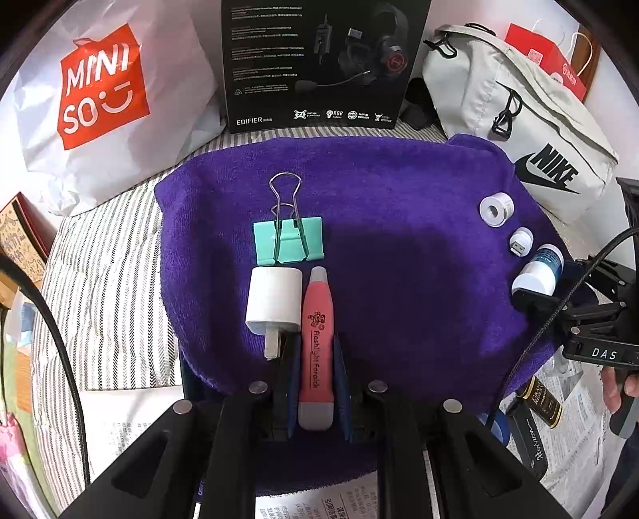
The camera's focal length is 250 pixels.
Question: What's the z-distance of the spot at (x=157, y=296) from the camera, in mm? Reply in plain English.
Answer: The spot at (x=157, y=296) appears at a camera distance of 141 mm.

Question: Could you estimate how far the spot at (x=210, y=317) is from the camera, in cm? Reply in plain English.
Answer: The z-distance from the camera to the spot at (x=210, y=317) is 11 cm.

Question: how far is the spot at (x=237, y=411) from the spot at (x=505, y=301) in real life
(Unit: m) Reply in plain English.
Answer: Going straight from the spot at (x=505, y=301) to the spot at (x=237, y=411) covers 0.20 m.

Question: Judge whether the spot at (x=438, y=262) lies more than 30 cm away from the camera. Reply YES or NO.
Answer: NO

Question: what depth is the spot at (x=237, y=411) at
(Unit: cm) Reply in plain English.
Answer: The spot at (x=237, y=411) has a depth from the camera of 7 cm.

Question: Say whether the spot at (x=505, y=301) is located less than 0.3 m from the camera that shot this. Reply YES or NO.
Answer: YES

